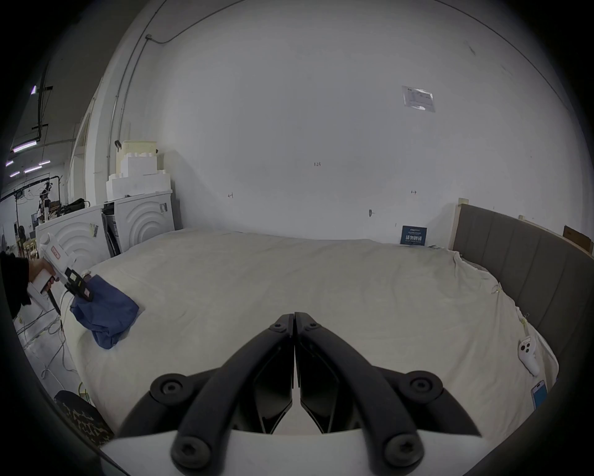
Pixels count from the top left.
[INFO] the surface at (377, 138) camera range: 87.4cm
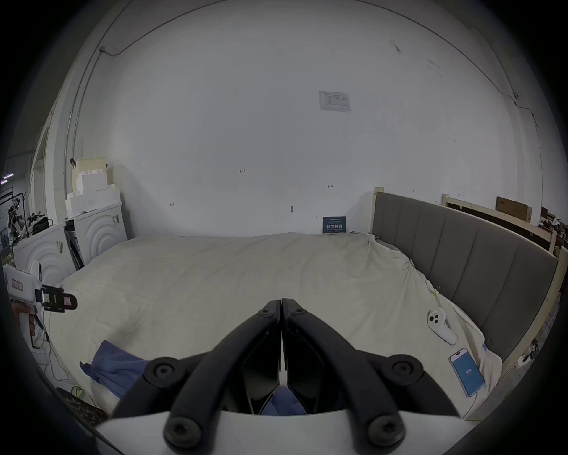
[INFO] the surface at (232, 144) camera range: 105.9cm
